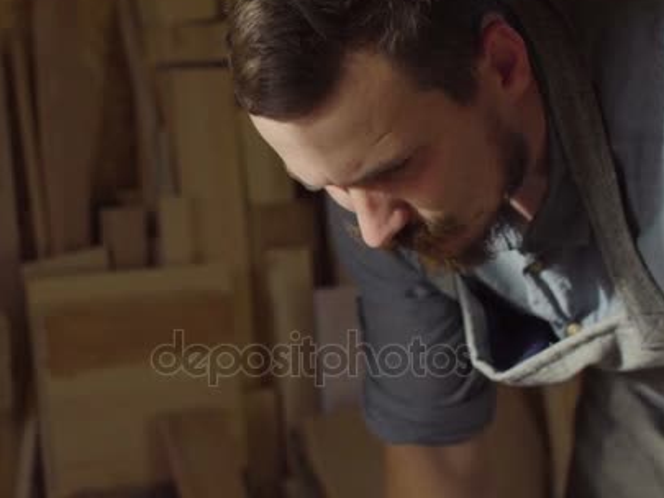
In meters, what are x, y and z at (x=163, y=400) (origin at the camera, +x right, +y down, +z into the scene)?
(-0.24, 0.21, 1.42)

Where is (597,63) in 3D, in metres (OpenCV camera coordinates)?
(0.20, -0.14, 0.76)

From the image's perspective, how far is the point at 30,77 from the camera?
1406 mm

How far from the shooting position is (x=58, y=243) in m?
1.41

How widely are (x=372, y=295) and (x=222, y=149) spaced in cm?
56

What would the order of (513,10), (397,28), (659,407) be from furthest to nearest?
1. (659,407)
2. (513,10)
3. (397,28)

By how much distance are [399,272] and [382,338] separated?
0.08m

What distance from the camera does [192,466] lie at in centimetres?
138

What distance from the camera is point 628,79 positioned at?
74 centimetres

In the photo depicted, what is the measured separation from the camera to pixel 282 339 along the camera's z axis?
1503 millimetres

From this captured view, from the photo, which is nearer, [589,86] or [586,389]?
[589,86]

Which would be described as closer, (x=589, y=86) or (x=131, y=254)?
(x=589, y=86)

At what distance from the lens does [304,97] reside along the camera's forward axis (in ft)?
2.14

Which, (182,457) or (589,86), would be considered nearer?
(589,86)

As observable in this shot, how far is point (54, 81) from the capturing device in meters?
1.39

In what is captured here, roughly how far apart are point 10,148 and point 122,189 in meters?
0.18

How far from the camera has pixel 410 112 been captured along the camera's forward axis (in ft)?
2.22

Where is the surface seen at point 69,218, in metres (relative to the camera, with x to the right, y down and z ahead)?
(-0.37, -0.04, 1.41)

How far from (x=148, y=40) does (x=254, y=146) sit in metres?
0.21

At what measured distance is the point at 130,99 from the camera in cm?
147

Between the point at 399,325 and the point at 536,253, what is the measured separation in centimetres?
16

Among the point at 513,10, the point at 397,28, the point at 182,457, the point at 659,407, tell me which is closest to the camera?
the point at 397,28

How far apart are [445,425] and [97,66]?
2.50 feet
